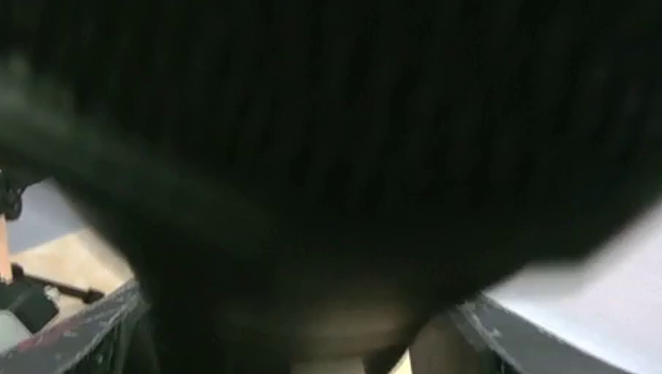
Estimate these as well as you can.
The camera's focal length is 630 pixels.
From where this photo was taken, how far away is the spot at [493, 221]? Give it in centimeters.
approximately 7.1 cm

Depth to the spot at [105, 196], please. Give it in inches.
approximately 2.7 in

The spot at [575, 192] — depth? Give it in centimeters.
approximately 6.8 cm

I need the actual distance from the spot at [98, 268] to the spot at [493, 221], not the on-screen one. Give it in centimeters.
approximately 63.5 cm

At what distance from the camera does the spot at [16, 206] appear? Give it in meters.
approximately 0.368 m

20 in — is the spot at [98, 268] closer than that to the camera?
no

